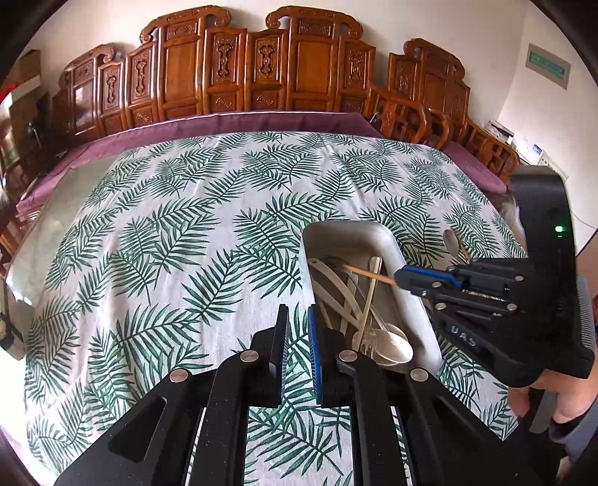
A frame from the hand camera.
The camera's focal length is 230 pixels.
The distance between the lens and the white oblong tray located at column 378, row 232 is 30 centimeters.
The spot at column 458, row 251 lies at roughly 36 centimeters from the camera.
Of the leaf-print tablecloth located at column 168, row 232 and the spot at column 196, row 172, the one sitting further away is the spot at column 196, row 172.
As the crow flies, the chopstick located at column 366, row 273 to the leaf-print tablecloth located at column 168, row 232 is 29 centimeters.
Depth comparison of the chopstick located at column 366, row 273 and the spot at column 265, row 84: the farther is the spot at column 265, row 84.
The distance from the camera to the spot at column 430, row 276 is 16 centimeters.
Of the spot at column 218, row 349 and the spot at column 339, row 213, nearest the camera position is the spot at column 218, row 349.
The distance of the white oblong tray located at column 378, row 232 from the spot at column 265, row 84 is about 110 centimeters.
